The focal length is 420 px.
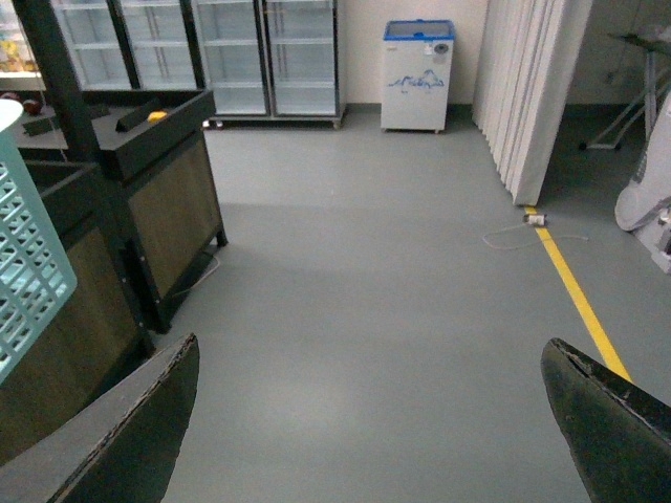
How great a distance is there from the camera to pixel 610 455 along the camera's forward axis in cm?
7.8

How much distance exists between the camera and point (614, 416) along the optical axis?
76 millimetres

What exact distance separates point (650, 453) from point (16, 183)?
19.23 inches

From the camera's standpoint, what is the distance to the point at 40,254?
1.391ft

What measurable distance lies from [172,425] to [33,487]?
2.9 cm

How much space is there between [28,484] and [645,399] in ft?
0.334

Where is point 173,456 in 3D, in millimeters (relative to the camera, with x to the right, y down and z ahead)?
(-34, 42, 87)

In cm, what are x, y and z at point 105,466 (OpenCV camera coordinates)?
(-3.6, 3.3, 6.5)

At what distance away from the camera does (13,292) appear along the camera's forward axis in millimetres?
387

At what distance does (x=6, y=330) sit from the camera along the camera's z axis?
385 millimetres

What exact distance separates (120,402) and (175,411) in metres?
0.014

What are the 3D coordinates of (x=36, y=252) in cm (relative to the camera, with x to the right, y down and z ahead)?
(-29.6, -0.5, 40.9)

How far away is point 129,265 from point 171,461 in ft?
3.928

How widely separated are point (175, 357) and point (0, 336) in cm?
39.7

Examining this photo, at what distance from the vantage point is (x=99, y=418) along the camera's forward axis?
2.78 inches

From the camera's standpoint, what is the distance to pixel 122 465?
0.070m

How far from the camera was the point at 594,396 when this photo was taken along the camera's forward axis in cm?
8.1

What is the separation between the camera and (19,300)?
39.1 centimetres
